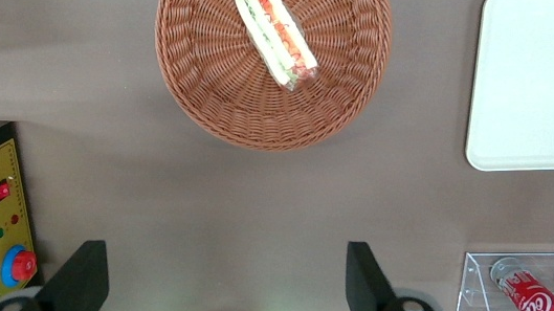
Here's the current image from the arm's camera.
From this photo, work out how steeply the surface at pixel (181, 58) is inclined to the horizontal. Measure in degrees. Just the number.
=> 60
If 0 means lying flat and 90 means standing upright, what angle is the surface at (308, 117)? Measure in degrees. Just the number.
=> 52
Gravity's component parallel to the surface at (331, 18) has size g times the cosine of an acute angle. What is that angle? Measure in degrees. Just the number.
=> 88
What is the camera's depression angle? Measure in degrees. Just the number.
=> 68
